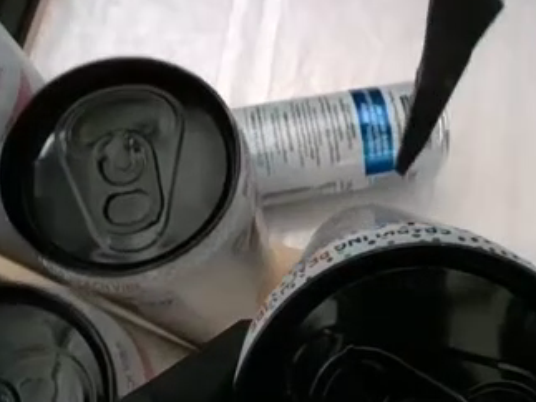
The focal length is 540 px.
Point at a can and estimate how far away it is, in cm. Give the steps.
Location: (126, 175)
Edge pixels: (99, 293), (199, 79)
Apparent size = √((199 - 99)² + (293 - 79)²) = 236 px
True size ≈ 5.4 cm
Depth = focal length · true size / apparent size = 540 · 5.4 / 236 = 12.4 cm
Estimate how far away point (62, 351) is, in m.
0.109
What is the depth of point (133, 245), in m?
0.118
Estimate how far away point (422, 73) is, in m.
0.174
